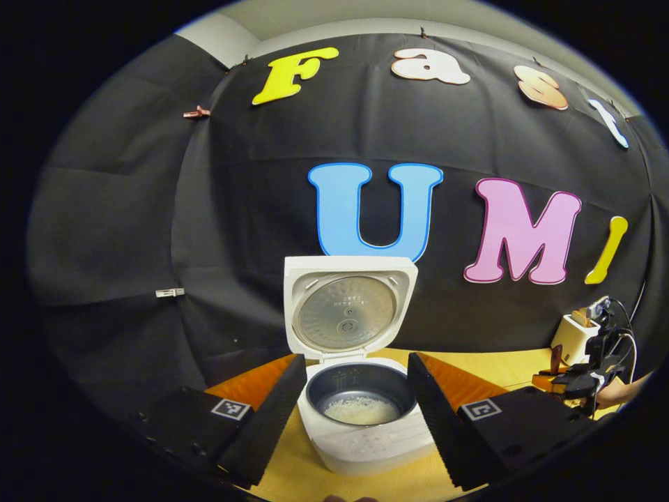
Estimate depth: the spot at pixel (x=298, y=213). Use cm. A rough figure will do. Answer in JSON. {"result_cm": 60}
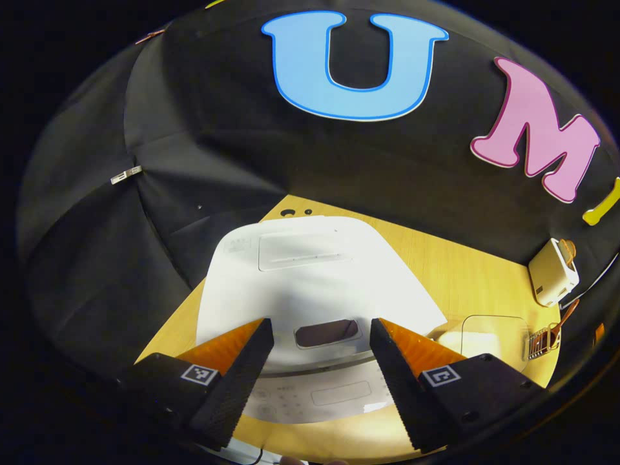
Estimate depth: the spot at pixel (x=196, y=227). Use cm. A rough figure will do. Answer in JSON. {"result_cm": 72}
